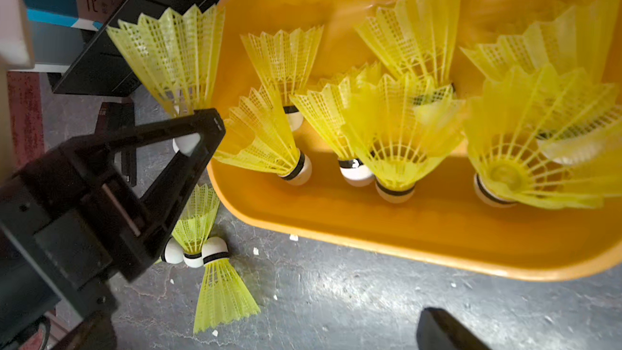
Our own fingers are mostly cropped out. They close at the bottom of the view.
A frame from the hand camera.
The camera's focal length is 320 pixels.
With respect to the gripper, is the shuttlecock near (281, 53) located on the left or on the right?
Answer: right
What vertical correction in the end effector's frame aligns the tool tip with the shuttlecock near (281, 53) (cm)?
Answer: up: 4.2
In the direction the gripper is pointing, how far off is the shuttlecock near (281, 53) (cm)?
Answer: 16.8
